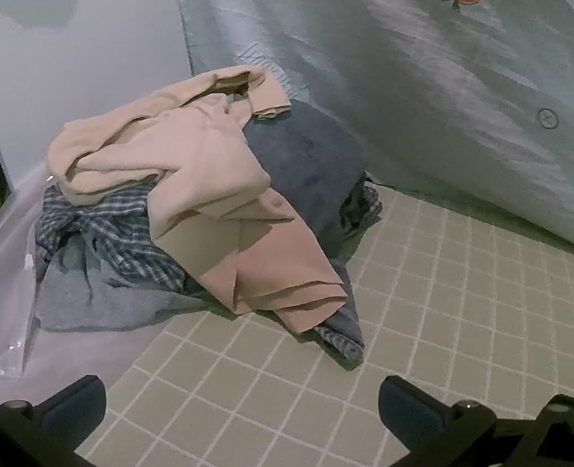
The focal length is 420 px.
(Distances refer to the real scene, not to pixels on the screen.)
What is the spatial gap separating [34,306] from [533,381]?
0.52m

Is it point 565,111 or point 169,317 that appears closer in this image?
point 169,317

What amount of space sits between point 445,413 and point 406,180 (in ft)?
1.92

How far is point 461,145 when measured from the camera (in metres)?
0.55

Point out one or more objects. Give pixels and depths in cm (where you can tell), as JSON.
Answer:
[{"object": "blue checked shirt", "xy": [115, 233], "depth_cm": 43.4}, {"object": "clear plastic bag", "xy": [4, 277]}, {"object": "lighter blue cloth", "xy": [110, 300], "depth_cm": 38.6}, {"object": "dark blue-grey garment", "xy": [298, 166], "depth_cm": 46.7}, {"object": "beige garment", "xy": [198, 172], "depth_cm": 40.9}, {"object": "light blue quilt", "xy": [437, 100], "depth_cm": 53.9}]

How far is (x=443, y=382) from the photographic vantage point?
0.998ft

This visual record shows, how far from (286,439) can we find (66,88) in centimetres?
69.6

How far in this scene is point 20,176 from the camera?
608mm

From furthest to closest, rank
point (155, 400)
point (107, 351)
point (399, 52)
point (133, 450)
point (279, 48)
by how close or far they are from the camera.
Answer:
point (279, 48) > point (399, 52) > point (107, 351) > point (155, 400) > point (133, 450)

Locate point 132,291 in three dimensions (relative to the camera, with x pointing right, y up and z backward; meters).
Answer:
(-0.157, -0.057, -0.399)

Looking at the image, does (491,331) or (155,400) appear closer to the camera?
(155,400)

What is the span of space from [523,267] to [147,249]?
0.43 m

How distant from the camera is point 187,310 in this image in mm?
373

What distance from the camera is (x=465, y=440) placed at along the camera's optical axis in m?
0.07

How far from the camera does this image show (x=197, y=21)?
0.79 m

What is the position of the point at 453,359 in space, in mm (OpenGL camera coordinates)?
(145, -103, -324)

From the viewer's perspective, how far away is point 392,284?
1.328 feet

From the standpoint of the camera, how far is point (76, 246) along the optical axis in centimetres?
46.2
